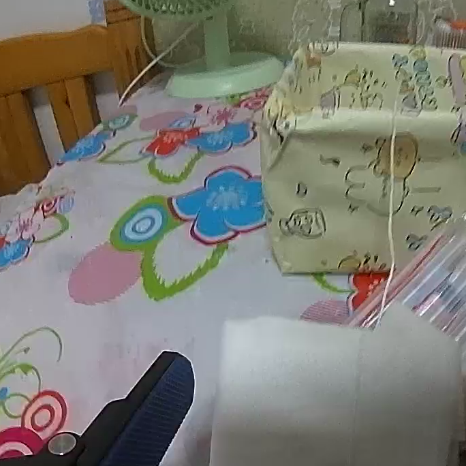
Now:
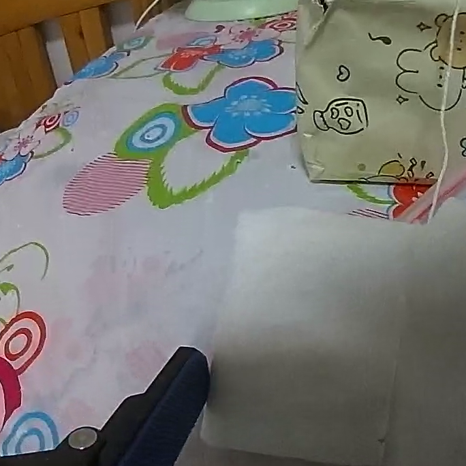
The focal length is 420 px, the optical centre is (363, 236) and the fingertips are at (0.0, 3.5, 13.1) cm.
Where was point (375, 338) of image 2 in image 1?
[335, 420]
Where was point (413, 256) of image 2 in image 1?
[361, 357]
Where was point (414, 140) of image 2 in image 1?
[367, 239]
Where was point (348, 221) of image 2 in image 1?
[311, 328]
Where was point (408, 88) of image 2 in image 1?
[357, 198]
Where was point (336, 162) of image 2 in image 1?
[302, 259]
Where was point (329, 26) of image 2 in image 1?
[286, 153]
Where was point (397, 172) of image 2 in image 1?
[354, 265]
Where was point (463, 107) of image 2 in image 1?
[407, 210]
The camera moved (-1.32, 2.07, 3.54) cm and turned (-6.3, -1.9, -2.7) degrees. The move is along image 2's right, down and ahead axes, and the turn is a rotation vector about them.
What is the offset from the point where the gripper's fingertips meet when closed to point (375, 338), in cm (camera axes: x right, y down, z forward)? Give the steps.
In image 1: (335, 420)
Lens distortion: too large to triangulate
Estimated depth: about 10.6 cm
Right of the camera = (x - centre x) * depth / focal length = (375 - 363) * 10.6 / 420 = 0.3 cm
Down from the camera = (y - centre y) * depth / focal length = (338 - 236) * 10.6 / 420 = 2.6 cm
Offset = (right, down, depth) - fingertips = (0.3, 2.6, 10.6) - (0.0, 3.5, 13.1) = (0.3, -0.9, -2.5) cm
Is that point where the fingertips would close? maybe
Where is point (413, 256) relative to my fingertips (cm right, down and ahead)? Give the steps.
In image 1: (361, 357)
Lens distortion: too large to triangulate
Estimated depth: about 11.1 cm
Right of the camera = (x - centre x) * depth / focal length = (413 - 363) * 11.1 / 420 = 1.3 cm
Down from the camera = (y - centre y) * depth / focal length = (256 - 236) * 11.1 / 420 = 0.5 cm
Offset = (right, down, depth) - fingertips = (1.3, 0.5, 11.1) - (0.0, 3.5, 13.1) = (1.3, -3.0, -2.0) cm
Is that point where the fingertips would close? no
